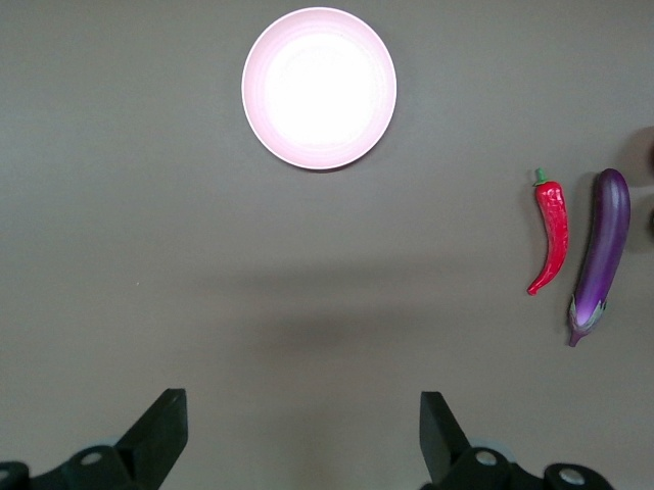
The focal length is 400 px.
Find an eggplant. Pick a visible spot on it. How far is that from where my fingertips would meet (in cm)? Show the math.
Where the fingertips would meet: at (305, 399), depth ≈ 16.4 cm
Eggplant: at (611, 206), depth ≈ 50.6 cm
Ahead = object depth - fingertip depth = 50.6 - 16.4 = 34.2 cm
Right of the fingertips ≈ 37.3 cm
Down from the fingertips ≈ -11.7 cm
Total distance = sqrt(ahead^2 + right^2 + down^2) = sqrt(34.2^2 + 37.3^2 + (-11.7)^2) = 51.9 cm
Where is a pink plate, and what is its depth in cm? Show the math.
Location: (319, 87)
Opposite edges: (242, 88), (395, 88)
Apparent size = 395 - 242 = 153 px
Physical size ≈ 19.5 cm
Distance = focal length * physical size / apparent size = 400 * 19.5 / 153 = 51.0 cm
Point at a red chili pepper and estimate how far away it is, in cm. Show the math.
Location: (550, 199)
Opposite edges: (546, 284), (553, 182)
Apparent size = sqrt((553 - 546)^2 + (284 - 182)^2) = 102 px
Physical size ≈ 14.2 cm
Distance = focal length * physical size / apparent size = 400 * 14.2 / 102 = 55.7 cm
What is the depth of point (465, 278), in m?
0.56
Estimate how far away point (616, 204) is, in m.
0.50
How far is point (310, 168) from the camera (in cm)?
54.1
